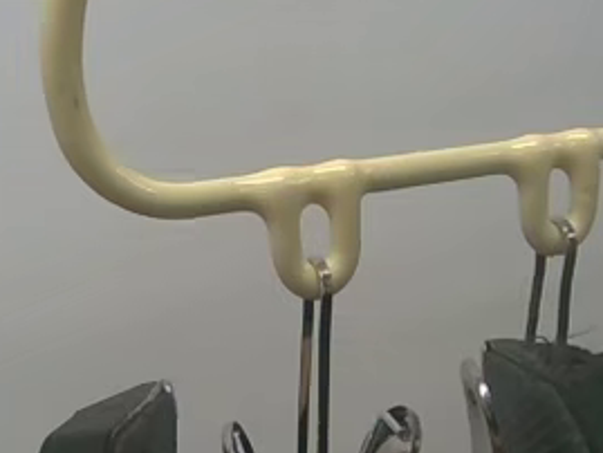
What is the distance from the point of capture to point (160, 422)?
100 millimetres

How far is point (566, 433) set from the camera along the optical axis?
78 millimetres

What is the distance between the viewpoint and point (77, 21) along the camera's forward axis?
96 millimetres

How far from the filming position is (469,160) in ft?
0.262

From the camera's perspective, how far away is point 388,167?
0.082 m

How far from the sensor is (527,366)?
0.311 feet

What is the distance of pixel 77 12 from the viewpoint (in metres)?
0.097

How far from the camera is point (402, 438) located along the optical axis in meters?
0.131

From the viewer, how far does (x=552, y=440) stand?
8.2 cm
